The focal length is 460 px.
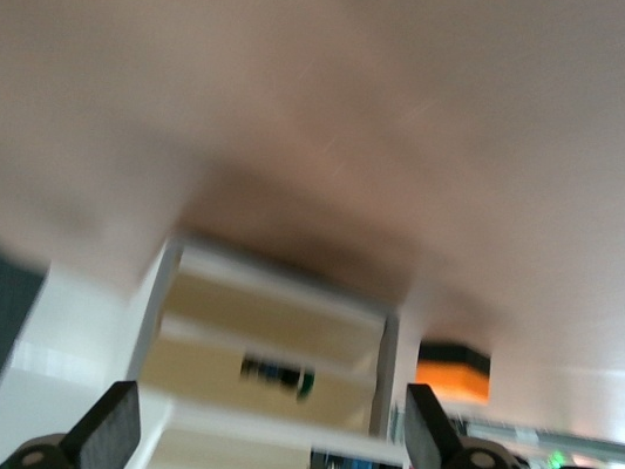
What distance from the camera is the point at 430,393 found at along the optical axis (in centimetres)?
14.3

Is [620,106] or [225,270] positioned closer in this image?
[620,106]

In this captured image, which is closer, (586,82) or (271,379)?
(586,82)

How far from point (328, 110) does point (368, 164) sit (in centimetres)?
5.0

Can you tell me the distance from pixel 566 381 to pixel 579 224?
0.500 metres

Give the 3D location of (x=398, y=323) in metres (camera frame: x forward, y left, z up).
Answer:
(0.541, -0.101, -0.105)

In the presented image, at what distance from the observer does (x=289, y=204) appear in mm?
347

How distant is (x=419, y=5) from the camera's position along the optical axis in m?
0.171

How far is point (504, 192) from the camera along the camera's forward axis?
27.2 centimetres

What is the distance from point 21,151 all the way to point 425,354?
55.3 cm

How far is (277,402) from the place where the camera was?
48.8 centimetres

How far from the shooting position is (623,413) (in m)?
0.806

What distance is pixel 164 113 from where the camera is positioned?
0.885 ft

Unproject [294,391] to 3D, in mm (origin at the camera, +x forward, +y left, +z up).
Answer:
(498, 20, -172)

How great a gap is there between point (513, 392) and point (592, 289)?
565 mm

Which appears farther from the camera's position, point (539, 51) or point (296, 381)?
point (296, 381)

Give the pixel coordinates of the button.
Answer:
(357, 466)

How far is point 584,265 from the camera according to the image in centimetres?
33.4
